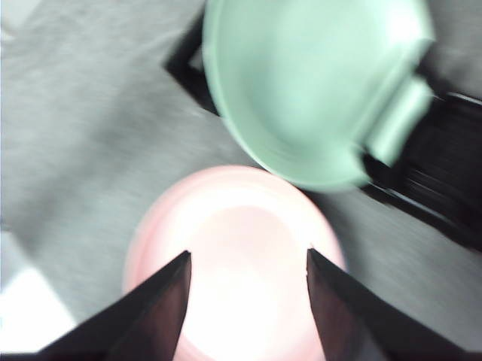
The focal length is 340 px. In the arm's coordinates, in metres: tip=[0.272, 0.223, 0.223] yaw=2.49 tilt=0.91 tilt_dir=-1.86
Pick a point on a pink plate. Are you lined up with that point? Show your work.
Pink plate: pixel (234, 256)
Going straight down, the gripper lands at: (342, 310)
Gap right in the picture ≈ -0.095 m
Gap up in the picture ≈ 0.050 m
Picture right, in the arm's axes = (cos(yaw), sin(yaw)) = (cos(2.49), sin(2.49)) = (-0.795, 0.606)
Picture up, in the arm's axes = (-sin(yaw), cos(yaw)) = (-0.606, -0.795)
Move = gap right * picture right + gap up * picture up = -0.095 * (-0.795, 0.606) + 0.050 * (-0.606, -0.795) = (0.045, -0.097) m
New position = tip + move = (0.272, 0.223) + (0.045, -0.097) = (0.317, 0.126) m
Distance to move = sqrt(0.045^2 + (-0.097)^2) = 0.107 m
Lined up (within 0.02 m)? 0.107 >= 0.02, so no
